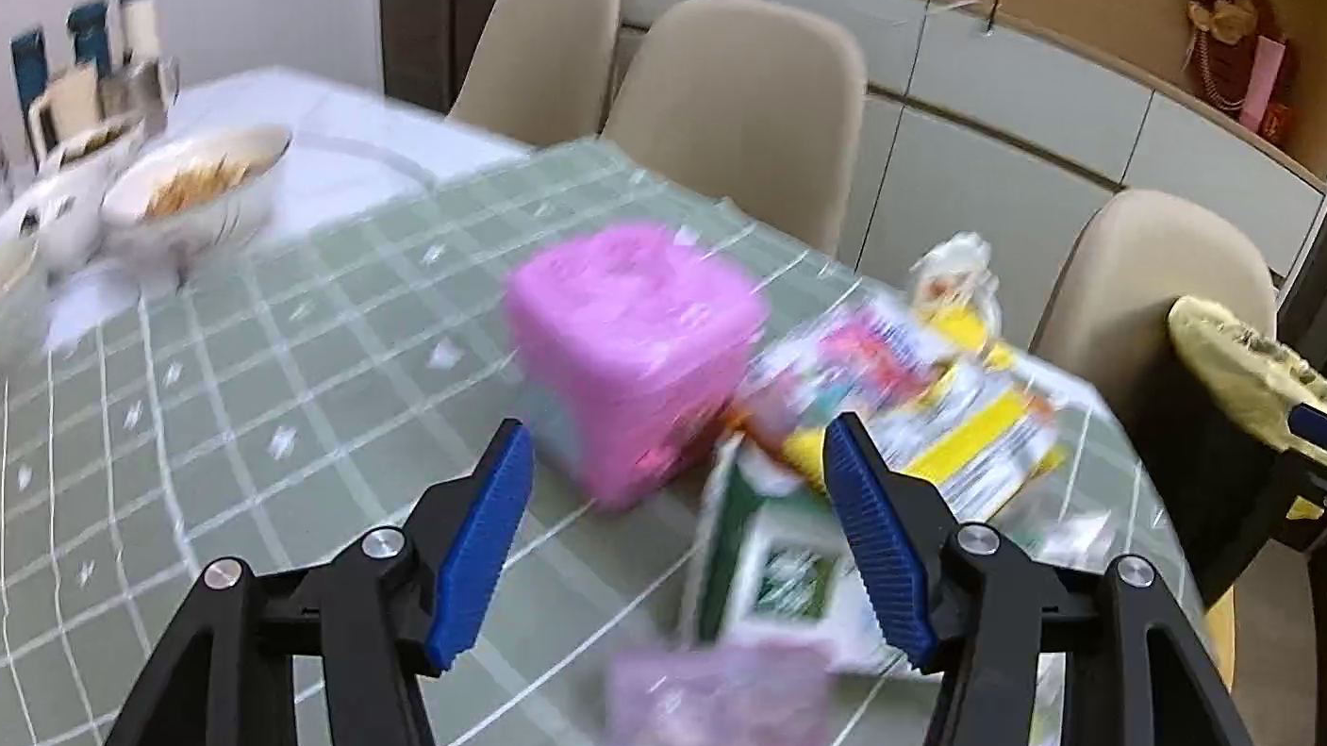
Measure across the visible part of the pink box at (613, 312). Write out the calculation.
Real span ~ 9.5 cm
Opposite edges: (561, 242), (707, 438)
Span in the image = sqrt((707 - 561)**2 + (438 - 242)**2) = 244 px
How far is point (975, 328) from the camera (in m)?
0.298
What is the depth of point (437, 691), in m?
0.153
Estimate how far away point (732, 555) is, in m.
0.179
